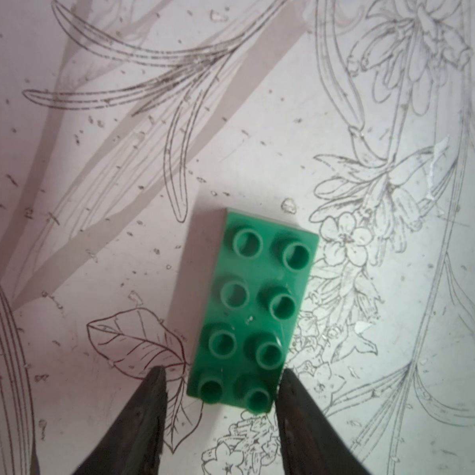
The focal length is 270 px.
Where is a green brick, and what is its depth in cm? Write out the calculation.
Pixel: (266, 254)
Edge pixels: (231, 405), (273, 222)
Span in the image = sqrt((273 - 231)^2 + (405 - 222)^2) = 188 px
Real span ≈ 6.3 cm
Depth = focal length * real span / span in the image = 270 * 6.3 / 188 = 9.0 cm
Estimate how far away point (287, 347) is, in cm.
9.4
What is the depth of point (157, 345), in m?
0.112
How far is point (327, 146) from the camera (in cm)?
10.3
